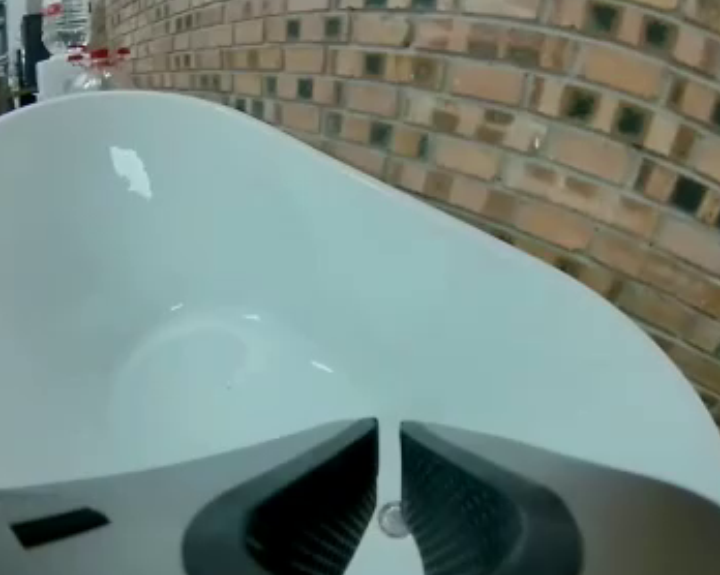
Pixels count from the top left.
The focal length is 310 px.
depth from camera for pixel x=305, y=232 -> approx. 64.3 cm
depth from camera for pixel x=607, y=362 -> approx. 34.1 cm
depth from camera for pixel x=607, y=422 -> approx. 32.4 cm
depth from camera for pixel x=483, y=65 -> approx. 36.7 cm
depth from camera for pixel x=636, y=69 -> approx. 25.3 cm
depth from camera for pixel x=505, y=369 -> approx. 47.1 cm
